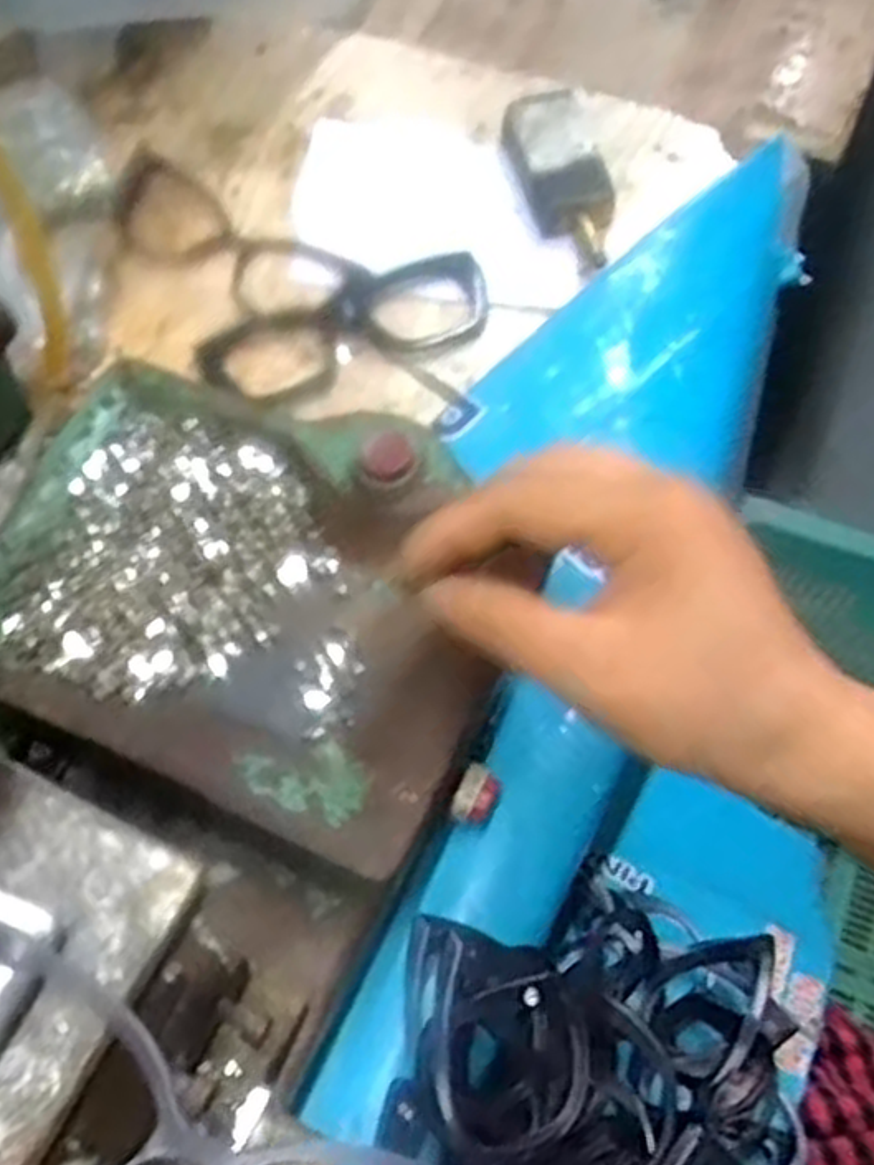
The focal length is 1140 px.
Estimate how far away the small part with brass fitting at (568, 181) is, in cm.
66.6
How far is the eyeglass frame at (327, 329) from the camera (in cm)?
60.7
